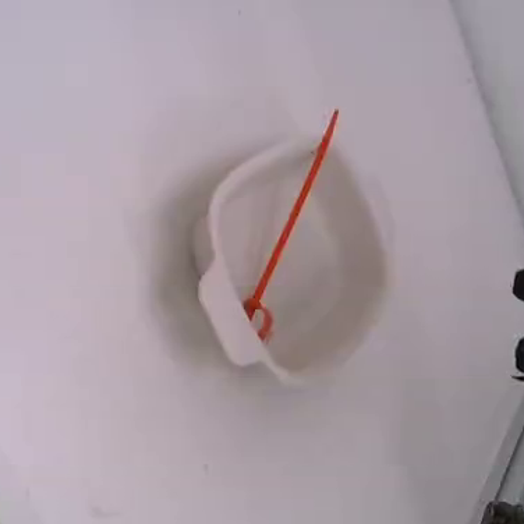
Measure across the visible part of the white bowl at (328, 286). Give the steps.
True size ≈ 14.8 cm
Edge pixels: (248, 160), (344, 360)
Size in the image = sqrt((344 - 248)^2 + (360 - 160)^2) = 222 px
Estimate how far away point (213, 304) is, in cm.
29.5
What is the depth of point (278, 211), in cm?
41.1
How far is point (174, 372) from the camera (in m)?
0.323
